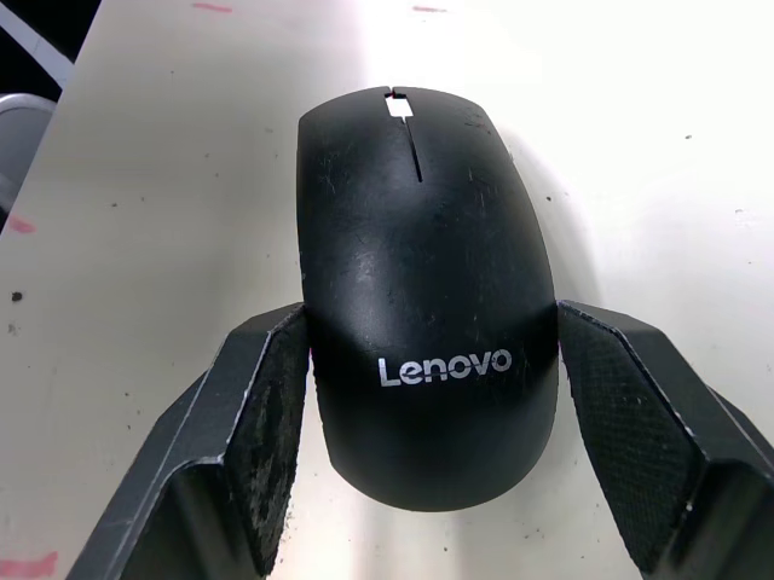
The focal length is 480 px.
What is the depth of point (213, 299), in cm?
13.3
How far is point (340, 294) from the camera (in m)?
0.091
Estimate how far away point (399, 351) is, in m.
0.085
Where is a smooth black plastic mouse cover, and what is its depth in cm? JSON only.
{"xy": [428, 289], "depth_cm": 8.8}
